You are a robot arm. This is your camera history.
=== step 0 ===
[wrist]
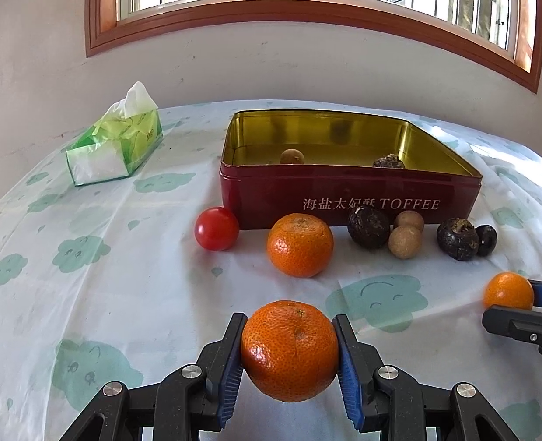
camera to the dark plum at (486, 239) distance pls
Close to 17.1 centimetres.
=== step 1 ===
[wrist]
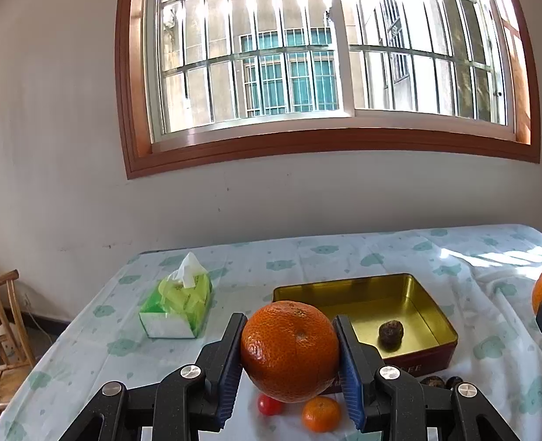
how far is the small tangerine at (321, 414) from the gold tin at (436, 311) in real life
Estimated: 21.7 centimetres.
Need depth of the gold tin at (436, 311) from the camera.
Looks like 30.8 centimetres.
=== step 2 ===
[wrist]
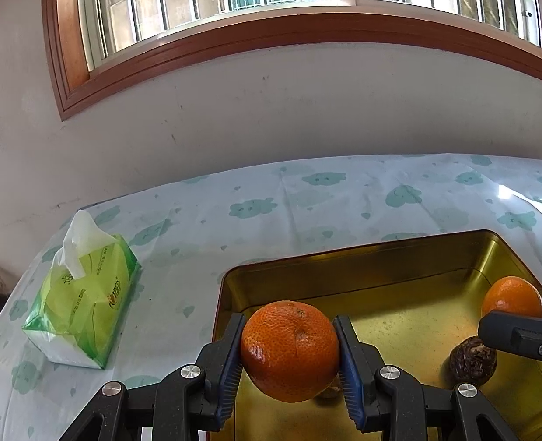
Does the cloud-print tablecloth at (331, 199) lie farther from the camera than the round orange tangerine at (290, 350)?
Yes
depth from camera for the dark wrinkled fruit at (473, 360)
It's roughly 11.9 centimetres from the lens.
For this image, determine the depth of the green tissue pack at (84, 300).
The camera is 18.8 centimetres from the green tissue pack at (84, 300).
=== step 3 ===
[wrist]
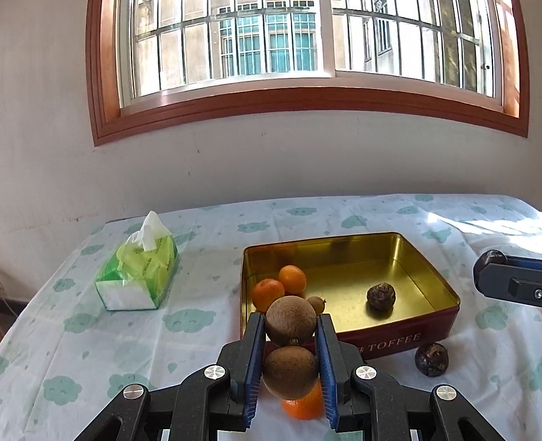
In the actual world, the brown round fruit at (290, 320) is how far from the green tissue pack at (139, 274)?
About 29.0 centimetres apart.
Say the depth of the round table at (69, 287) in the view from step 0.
Looks like 15.5 centimetres.
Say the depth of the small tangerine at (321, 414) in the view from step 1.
The depth is 21.4 centimetres.
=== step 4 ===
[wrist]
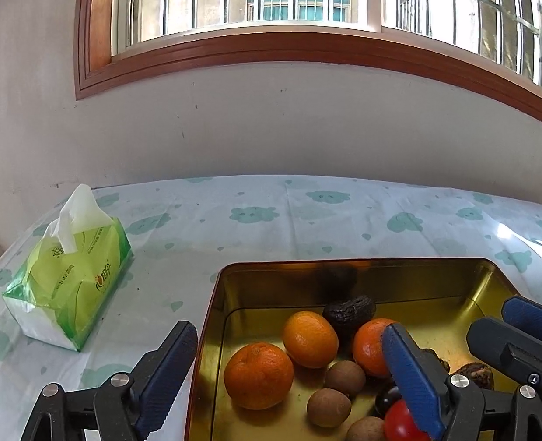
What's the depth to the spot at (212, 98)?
54.2 centimetres from the camera.
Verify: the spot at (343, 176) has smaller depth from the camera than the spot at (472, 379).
No
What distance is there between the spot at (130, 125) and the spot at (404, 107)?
Roughly 64.1 centimetres in a straight line.
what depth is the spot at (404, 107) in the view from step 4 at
About 49.5 centimetres from the camera.
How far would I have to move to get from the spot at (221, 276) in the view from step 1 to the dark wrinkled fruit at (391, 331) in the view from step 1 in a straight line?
Roughly 37.5 centimetres.
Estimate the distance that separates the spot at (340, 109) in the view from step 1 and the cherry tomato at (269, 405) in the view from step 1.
roughly 84.0 centimetres
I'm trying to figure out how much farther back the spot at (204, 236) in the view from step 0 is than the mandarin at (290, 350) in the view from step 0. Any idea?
Roughly 8.9 centimetres farther from the camera.
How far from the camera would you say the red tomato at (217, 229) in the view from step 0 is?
Its depth is about 17.4 centimetres.
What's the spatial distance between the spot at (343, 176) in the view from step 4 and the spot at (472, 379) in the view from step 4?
I get 51.8 centimetres.
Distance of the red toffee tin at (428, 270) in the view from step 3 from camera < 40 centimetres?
Yes
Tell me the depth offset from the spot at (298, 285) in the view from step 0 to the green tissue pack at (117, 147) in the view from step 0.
That's about 11.1 centimetres.
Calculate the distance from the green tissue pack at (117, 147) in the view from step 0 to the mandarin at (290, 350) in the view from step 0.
Around 29.6 centimetres, point to point.
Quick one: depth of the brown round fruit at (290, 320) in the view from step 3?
10.5 centimetres from the camera.
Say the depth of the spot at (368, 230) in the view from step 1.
Depth: 81.7 centimetres.
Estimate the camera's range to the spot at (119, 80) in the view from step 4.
Somewhere near 52.2 centimetres.
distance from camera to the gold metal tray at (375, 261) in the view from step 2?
It's about 19.9 centimetres away.
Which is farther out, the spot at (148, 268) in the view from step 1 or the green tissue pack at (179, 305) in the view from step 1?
The spot at (148, 268) in the view from step 1 is further.
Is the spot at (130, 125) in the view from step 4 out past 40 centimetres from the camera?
Yes
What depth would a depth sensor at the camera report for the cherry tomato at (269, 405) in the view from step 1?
It's roughly 23.9 centimetres from the lens.
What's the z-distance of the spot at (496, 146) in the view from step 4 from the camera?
I'd say 48.0 centimetres.
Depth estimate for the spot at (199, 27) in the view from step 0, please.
Looks like 58.2 centimetres.
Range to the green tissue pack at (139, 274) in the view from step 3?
About 32.7 centimetres from the camera.
